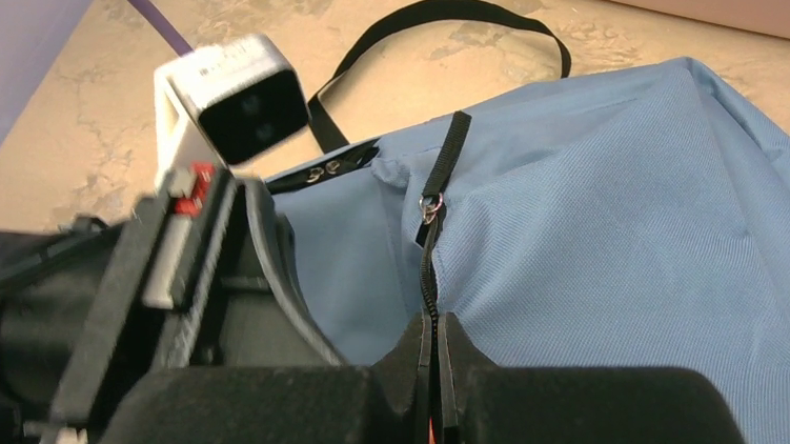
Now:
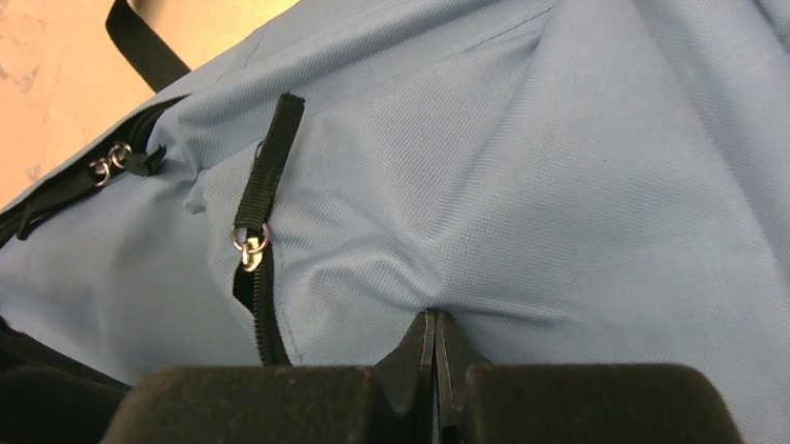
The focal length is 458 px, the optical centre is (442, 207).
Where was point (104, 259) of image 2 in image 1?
[303, 235]
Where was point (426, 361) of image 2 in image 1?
on the gripper
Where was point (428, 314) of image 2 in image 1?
moved
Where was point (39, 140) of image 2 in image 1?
hidden
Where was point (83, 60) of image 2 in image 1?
hidden
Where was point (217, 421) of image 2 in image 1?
on the gripper
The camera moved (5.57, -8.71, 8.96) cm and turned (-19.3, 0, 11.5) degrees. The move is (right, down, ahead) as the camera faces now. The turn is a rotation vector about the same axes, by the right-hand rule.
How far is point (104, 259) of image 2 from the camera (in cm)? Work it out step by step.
In image 1: (303, 235)
Lens distortion: small
With the camera's turn undone = (303, 235) rotated by (19.3, 0, -11.5) degrees = (292, 107)
Disparity in x = 292 − 104 = 188 px
Pixels from centre = 292 − 442 = -150 px
Depth = (focal length × move right − pixels from centre × move ahead) ÷ disparity = (458 × 5.57 − (-150) × 8.96) ÷ 188 = (2551.06 − (-1344)) ÷ 188 = 3895.06 ÷ 188 = 20.7 cm
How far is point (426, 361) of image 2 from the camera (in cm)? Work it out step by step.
In image 1: it moves with the camera, so can't triangulate
Depth ≈ 9.8 cm
